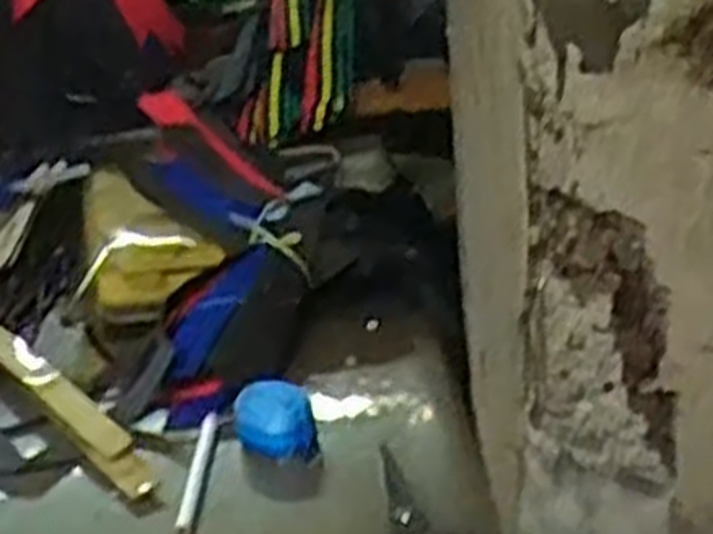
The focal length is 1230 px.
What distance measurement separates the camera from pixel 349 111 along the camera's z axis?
1.21 m

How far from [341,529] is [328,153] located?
0.56 metres

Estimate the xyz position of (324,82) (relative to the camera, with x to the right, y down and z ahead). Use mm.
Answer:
(-31, -182, 1208)

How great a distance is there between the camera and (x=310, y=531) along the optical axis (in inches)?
25.37

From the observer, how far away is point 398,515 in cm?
63.2

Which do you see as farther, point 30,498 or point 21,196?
point 21,196

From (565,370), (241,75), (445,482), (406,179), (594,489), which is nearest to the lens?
(565,370)

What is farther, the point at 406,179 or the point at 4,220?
the point at 406,179

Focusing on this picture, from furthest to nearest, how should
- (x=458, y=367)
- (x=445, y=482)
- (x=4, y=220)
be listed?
(x=4, y=220) → (x=458, y=367) → (x=445, y=482)

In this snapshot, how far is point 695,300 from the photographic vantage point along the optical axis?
0.44 metres

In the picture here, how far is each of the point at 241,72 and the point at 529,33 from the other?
0.86 meters

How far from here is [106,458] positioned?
2.349 feet

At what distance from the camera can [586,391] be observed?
0.46 metres

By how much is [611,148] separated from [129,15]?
90.9 cm

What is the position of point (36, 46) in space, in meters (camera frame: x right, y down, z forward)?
(-0.307, -0.212, 1.177)

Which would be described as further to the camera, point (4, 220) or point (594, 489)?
point (4, 220)

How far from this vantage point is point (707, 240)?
0.43m

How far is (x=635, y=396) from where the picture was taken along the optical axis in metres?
0.46

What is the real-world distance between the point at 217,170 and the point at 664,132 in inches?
23.95

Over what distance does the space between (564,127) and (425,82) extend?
0.79 m

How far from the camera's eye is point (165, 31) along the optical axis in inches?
50.34

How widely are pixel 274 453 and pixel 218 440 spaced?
41 mm

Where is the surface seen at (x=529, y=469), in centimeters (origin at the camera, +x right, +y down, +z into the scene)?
(7.6, 8.9, 54.2)
